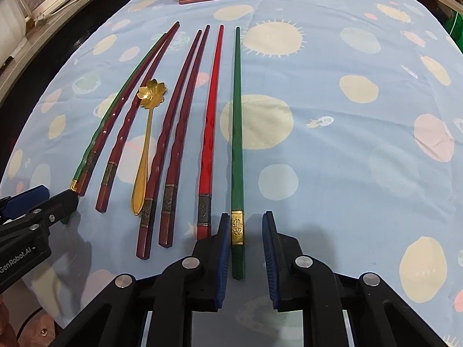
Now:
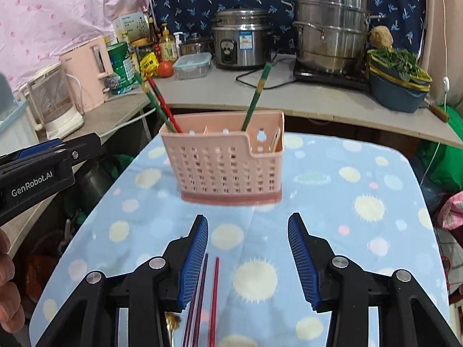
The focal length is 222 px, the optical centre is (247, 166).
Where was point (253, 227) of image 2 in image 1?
[264, 5]
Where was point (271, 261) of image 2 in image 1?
[291, 22]
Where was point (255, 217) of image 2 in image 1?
[266, 0]
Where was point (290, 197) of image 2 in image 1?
out of view
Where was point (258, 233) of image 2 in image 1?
[271, 7]
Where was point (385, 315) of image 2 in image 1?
on the gripper
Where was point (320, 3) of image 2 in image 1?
out of view
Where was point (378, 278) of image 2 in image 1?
on the gripper
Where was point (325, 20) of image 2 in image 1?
out of view
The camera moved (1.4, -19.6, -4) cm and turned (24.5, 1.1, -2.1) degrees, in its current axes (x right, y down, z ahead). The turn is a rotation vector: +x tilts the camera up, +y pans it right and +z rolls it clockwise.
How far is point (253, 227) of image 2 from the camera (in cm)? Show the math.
In image 1: (264, 5)
Lens distortion: too large to triangulate
Estimated depth ≈ 35.0 cm
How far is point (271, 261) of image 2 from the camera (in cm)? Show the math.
In image 1: (291, 22)
Lens distortion: too large to triangulate
Estimated depth ≈ 30.0 cm
